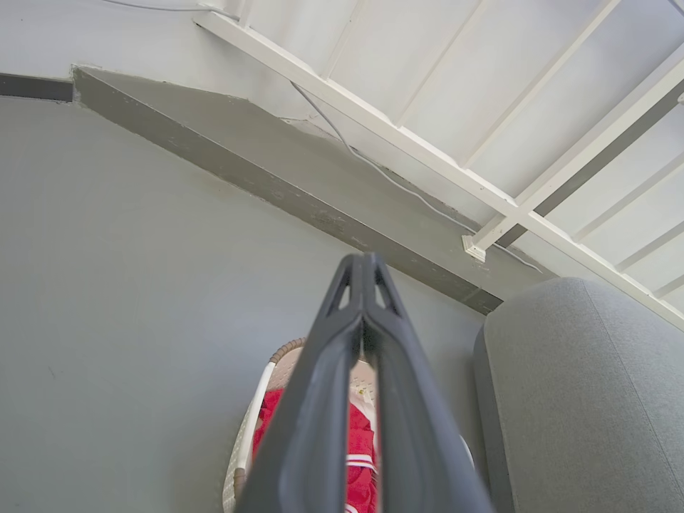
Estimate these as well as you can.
Measured from the camera, is the surface at (144, 322) farther than the surface at (37, 434)?
Answer:
yes
Is the surface at (530, 457) farther from the camera than the surface at (617, 110)?
Answer:
no
Would you say the surface at (75, 313) sits under 720 millimetres away from the camera?
Answer:
yes
From this vantage point, how far off is the surface at (556, 441) in millimeters?
Answer:
475 millimetres
From the camera, how far is the surface at (125, 210) in millimeters?
Answer:
591 millimetres
